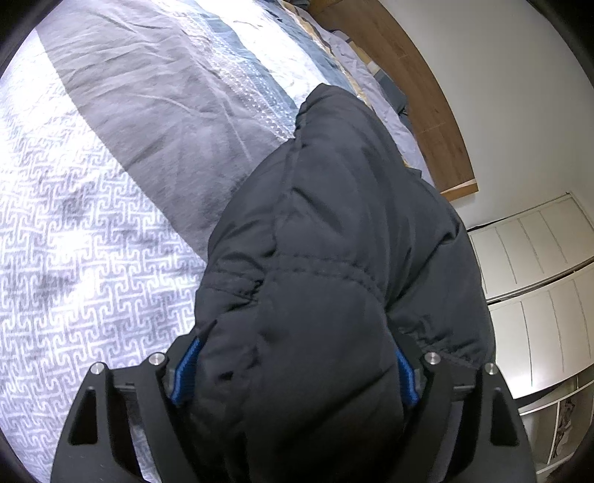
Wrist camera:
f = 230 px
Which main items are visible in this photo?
Garment, bed with patterned bedding, headboard, cabinet, gripper
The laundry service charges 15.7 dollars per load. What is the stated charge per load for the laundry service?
15.7 dollars
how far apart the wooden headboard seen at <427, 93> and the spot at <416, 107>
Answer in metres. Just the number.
0.153
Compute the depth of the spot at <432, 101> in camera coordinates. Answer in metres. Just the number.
1.128
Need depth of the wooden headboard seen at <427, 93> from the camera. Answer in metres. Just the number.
1.099
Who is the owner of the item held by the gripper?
The photo does not show who owns it, so I cannot tell.
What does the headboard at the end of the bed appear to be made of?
It appears to be made of wood or a wood-effect material.
